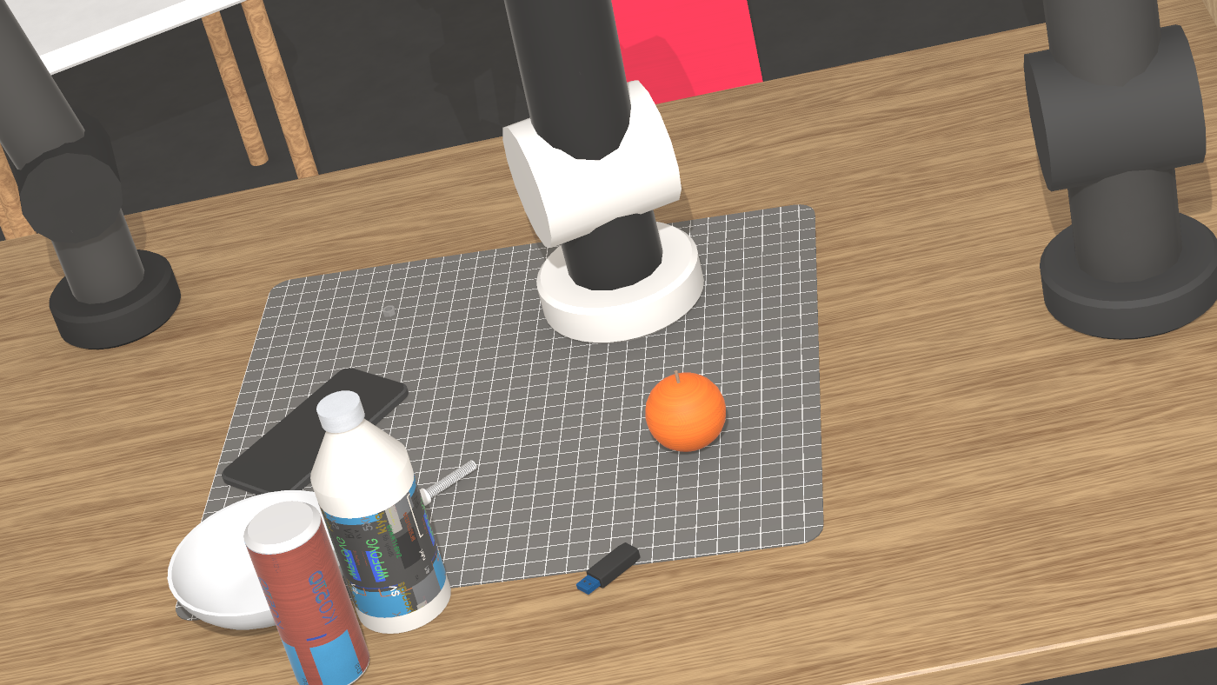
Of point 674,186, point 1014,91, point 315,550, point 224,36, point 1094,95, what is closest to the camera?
point 315,550

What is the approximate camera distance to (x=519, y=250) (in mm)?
2105

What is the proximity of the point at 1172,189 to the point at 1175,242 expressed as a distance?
0.045 metres

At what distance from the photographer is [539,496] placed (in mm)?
1815

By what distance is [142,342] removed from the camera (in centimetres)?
211.2

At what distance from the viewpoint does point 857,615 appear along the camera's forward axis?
64.49 inches

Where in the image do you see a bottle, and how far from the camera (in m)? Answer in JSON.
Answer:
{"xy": [376, 521], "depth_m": 1.665}

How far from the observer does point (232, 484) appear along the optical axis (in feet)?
6.244

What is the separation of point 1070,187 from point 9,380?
36.33 inches

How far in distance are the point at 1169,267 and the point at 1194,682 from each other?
2.418ft

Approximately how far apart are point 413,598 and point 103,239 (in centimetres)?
54.6

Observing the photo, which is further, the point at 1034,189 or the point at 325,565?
the point at 1034,189

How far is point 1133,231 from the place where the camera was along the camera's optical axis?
5.895ft

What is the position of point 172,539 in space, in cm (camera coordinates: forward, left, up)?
(186.9, 33.2, -15.0)

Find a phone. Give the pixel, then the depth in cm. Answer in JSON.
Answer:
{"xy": [304, 435], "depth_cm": 193.0}

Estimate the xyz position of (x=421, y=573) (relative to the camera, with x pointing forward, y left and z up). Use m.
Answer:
(1.702, 0.130, -0.160)

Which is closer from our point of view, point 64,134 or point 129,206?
point 64,134

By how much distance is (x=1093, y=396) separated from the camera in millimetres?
1777

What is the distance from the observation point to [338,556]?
1703 millimetres
